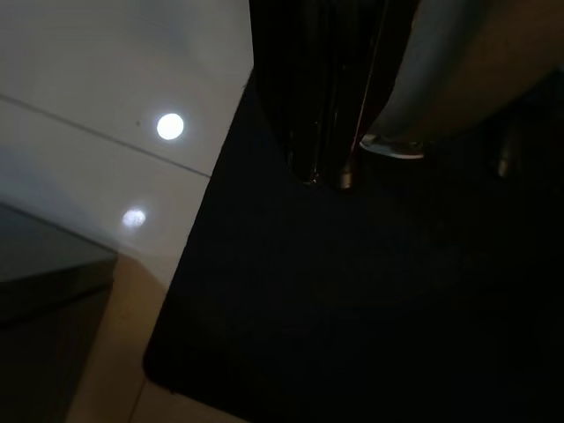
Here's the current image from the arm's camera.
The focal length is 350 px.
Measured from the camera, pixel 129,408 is 67 centimetres away.
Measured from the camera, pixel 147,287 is 66 centimetres away.
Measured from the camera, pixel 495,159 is 60 centimetres away.
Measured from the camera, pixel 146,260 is 66 centimetres away.
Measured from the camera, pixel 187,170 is 66 centimetres away.
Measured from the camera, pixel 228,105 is 65 centimetres away.
